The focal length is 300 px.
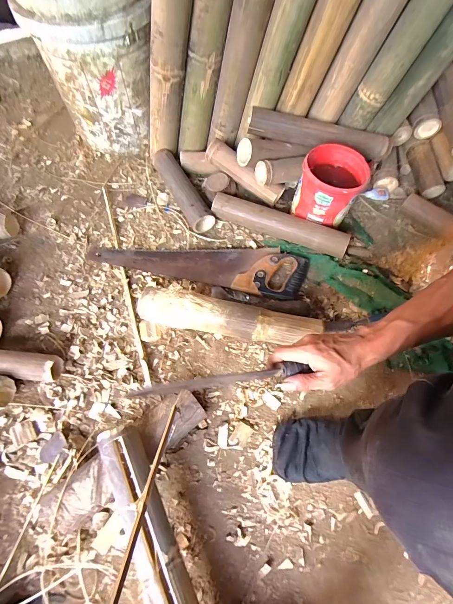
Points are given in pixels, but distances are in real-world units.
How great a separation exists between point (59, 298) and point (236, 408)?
1.483 feet

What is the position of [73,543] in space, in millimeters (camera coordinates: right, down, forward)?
(-236, 374, 469)

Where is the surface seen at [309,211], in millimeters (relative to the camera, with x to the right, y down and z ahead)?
(190, -207, 695)

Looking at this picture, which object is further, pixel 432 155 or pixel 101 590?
pixel 432 155

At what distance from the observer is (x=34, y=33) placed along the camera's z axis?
62.2 centimetres

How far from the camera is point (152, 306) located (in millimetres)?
601

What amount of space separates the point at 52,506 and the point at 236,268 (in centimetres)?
53.2

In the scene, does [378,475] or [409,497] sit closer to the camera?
[409,497]

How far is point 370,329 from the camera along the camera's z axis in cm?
40.5

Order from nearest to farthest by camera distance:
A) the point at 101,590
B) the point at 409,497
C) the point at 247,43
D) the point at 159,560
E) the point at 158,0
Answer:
the point at 409,497, the point at 159,560, the point at 101,590, the point at 158,0, the point at 247,43

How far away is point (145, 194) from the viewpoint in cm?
80.7

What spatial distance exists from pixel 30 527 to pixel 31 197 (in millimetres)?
746

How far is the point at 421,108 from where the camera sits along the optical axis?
2.391ft

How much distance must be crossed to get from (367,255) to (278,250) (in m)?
0.222

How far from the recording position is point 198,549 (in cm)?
47.3

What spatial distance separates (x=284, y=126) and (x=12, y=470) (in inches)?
34.79

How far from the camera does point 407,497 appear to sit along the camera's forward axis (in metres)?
0.153

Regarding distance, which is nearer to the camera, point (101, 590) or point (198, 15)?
point (101, 590)

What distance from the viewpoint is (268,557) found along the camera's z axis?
471 millimetres

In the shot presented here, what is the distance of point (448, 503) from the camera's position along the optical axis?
136 millimetres

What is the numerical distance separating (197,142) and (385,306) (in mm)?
615

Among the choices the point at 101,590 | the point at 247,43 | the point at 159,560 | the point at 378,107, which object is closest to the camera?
the point at 159,560

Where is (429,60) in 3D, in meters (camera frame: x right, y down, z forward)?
(0.423, -0.506, 0.634)
